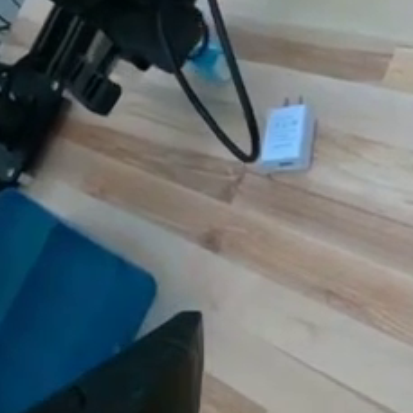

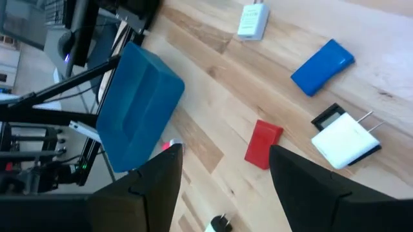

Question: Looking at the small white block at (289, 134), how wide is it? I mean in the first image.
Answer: 4.1 centimeters

